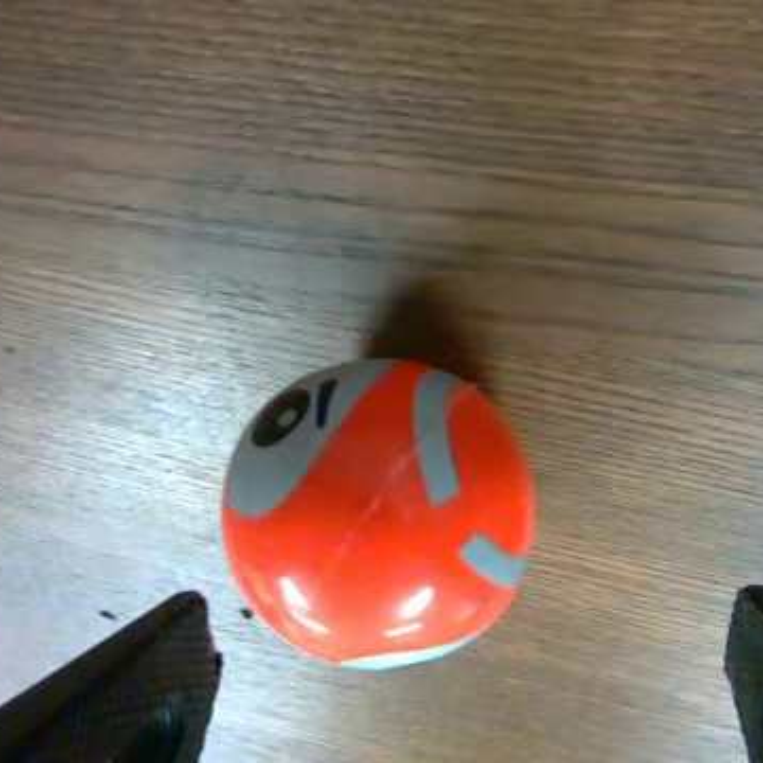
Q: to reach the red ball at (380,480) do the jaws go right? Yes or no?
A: No.
